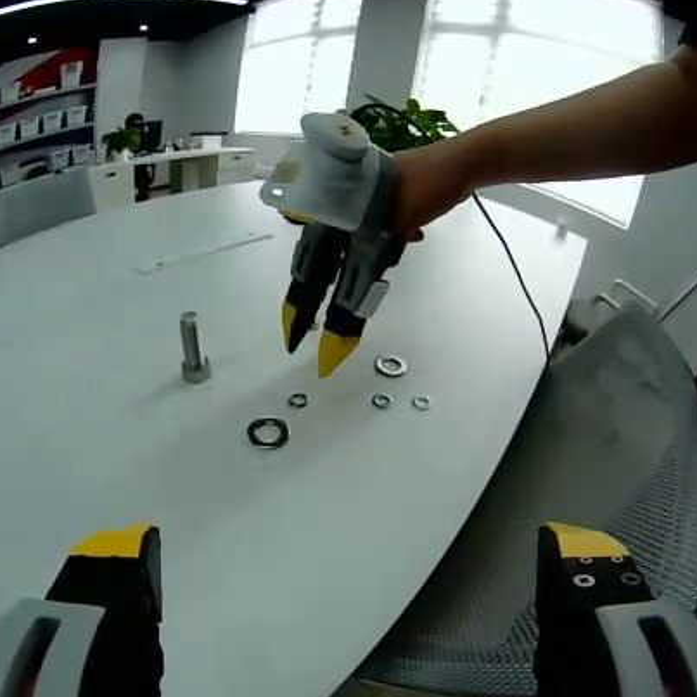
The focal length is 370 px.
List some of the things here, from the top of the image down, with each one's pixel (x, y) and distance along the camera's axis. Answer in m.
1. green potted plant: [391, 128], 0.835 m
2. computer monitor: [153, 130], 2.662 m
3. green potted plant: [123, 142], 2.232 m
4. white desk: [199, 166], 2.795 m
5. metal washer: [393, 367], 0.395 m
6. metal hex bolt: [196, 369], 0.336 m

